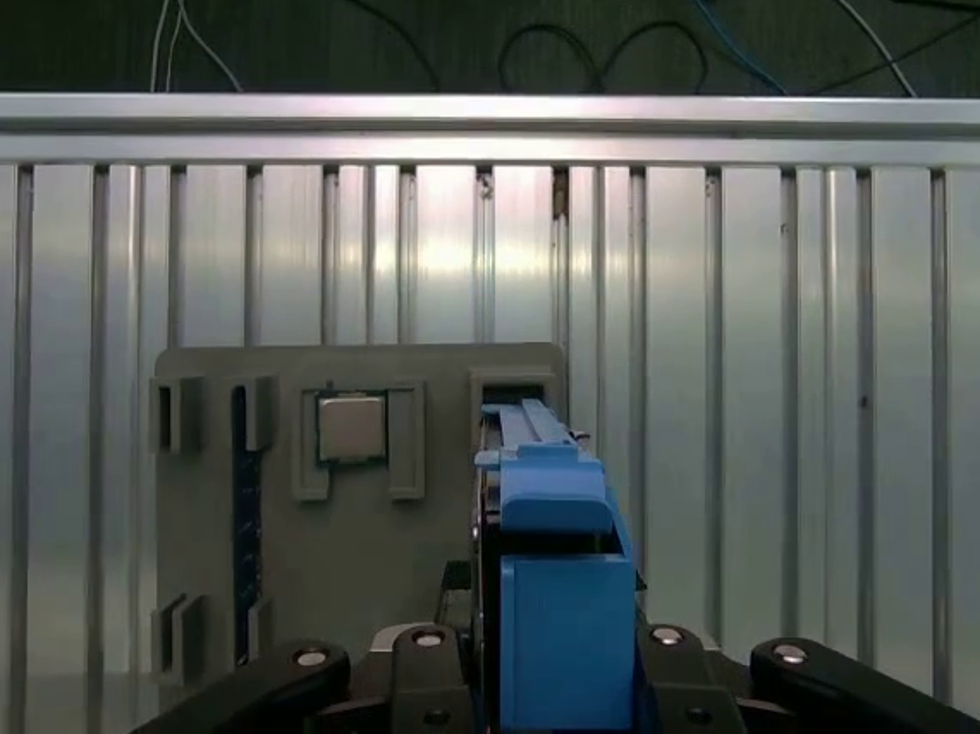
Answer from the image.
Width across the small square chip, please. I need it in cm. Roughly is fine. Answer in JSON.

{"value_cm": 3}

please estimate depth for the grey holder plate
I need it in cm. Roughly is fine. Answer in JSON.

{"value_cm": 34}

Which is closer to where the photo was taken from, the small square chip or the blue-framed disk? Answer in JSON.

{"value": "blue-framed disk"}

